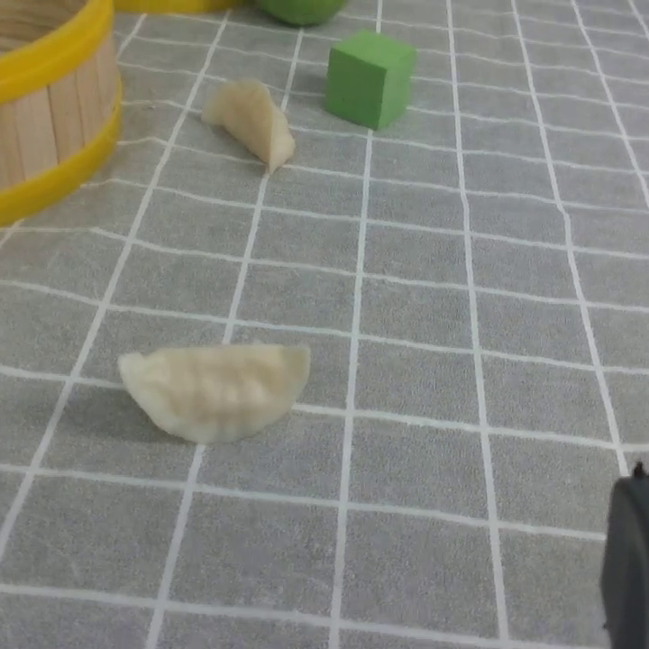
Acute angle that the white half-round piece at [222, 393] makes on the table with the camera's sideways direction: 14°
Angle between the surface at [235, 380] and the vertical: 53°
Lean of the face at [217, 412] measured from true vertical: 28°
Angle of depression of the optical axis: 42°
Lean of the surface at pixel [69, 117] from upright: 1°
